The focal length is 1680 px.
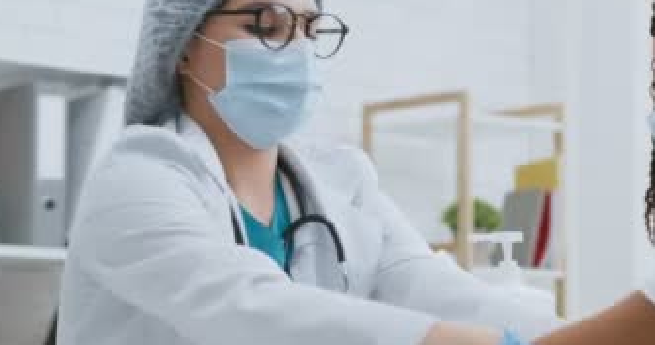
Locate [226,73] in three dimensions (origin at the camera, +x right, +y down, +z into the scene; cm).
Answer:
(-12, -12, 206)

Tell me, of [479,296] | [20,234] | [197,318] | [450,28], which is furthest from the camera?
[450,28]

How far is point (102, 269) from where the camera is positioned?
1822mm

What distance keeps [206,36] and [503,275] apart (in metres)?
0.49

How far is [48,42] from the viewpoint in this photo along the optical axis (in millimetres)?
3822

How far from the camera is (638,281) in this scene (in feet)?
15.3

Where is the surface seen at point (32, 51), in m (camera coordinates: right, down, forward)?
(-0.65, -0.27, 3.77)

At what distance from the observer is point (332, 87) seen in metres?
4.36

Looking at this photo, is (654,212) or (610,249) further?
(610,249)

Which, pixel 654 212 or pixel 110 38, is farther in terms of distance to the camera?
pixel 110 38

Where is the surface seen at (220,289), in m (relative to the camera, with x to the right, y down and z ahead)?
(-0.10, 0.11, 1.65)

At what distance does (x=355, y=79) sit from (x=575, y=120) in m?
0.78

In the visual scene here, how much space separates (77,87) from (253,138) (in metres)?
1.59

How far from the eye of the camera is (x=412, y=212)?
455 cm

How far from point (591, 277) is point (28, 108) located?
1994 millimetres

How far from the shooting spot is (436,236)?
4569 mm

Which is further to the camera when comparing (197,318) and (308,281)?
(308,281)

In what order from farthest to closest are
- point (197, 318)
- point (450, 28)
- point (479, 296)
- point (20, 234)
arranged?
point (450, 28) > point (20, 234) > point (479, 296) > point (197, 318)

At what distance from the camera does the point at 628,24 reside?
478 centimetres

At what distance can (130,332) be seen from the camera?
188cm

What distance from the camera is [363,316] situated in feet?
4.87

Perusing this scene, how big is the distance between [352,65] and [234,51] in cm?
237

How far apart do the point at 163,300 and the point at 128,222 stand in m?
0.12
